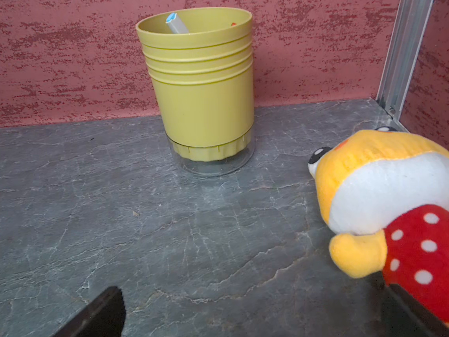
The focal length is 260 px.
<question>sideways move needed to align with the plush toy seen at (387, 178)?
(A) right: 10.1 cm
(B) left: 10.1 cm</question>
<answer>A</answer>
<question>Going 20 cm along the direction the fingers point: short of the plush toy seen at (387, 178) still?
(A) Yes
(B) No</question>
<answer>B</answer>
